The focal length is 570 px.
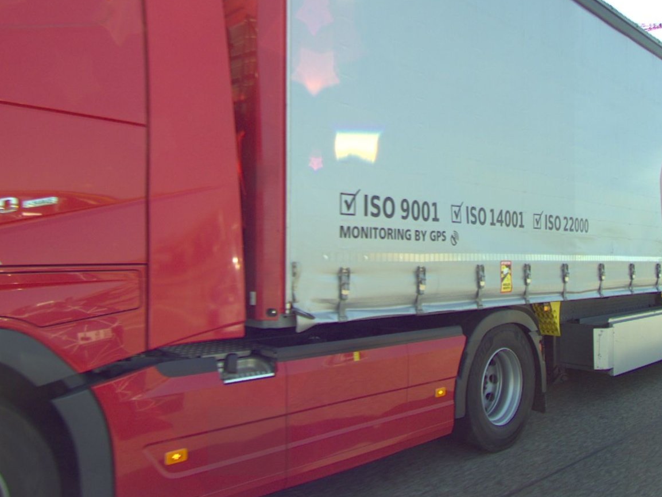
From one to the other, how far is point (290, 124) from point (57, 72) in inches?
65.8

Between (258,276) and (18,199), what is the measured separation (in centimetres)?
119

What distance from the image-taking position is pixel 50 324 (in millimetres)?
2241

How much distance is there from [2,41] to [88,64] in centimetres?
32

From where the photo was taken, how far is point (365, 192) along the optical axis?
3.43 m

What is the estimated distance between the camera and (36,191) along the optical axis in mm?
2219

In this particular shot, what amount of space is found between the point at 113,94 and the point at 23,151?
46 cm

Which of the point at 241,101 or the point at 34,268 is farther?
the point at 241,101

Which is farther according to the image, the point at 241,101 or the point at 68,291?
the point at 241,101

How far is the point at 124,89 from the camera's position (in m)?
2.47

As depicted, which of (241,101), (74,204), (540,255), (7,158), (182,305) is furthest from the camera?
(540,255)

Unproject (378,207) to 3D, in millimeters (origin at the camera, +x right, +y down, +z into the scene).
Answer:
(282, -240, 3482)

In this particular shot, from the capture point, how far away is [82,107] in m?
2.35

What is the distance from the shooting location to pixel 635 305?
749cm

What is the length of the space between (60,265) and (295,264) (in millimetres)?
1240

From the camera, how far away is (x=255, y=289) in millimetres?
2970

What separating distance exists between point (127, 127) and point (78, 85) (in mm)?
248

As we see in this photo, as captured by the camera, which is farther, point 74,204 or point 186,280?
point 186,280

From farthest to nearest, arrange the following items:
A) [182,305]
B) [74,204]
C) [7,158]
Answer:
1. [182,305]
2. [74,204]
3. [7,158]

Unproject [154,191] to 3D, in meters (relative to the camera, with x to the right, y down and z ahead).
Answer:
(-0.80, -0.25, 2.55)

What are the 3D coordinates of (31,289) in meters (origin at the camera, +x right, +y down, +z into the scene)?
(-1.18, 0.16, 2.20)

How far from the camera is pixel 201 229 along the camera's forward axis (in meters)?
2.73

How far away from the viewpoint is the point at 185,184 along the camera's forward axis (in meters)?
2.66
